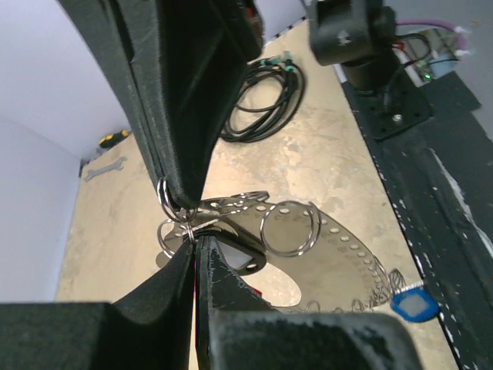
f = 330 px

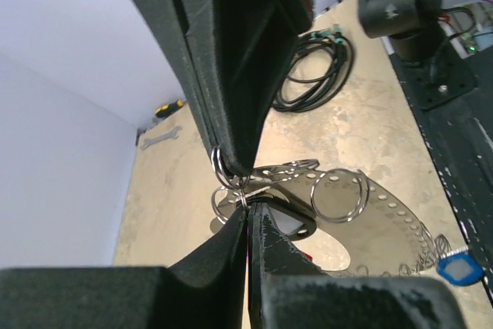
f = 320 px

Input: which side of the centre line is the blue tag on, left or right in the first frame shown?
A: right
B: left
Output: A
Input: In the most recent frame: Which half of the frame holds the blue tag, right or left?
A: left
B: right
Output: B
